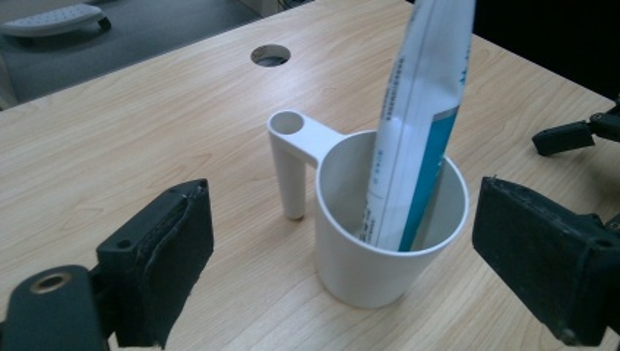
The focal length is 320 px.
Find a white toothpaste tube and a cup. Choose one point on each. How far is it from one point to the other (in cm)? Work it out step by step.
White toothpaste tube: pixel (429, 70), depth ≈ 14.3 cm
Cup: pixel (367, 274), depth ≈ 15.9 cm
Offset in the image plane ≈ 10.0 cm
Depth offset = 15.9 - 14.3 = 1.6 cm
Distance = √(offset in the image plane² + depth offset²) = √(10.0² + 1.6²) = 10.1 cm
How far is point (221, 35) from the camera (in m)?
0.425
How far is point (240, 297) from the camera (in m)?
0.216
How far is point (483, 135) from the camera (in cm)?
31.1
